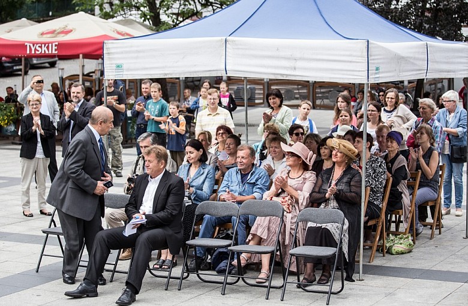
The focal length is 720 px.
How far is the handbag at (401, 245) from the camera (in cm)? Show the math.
Edge pixels: (385, 244), (414, 244)
Actual span: about 33.8 cm
Span in pixels = 414 - 385 = 29 px
Distance from the camera = focal length * actual span / span in pixels = 720 * 33.8 / 29 = 839.2 cm
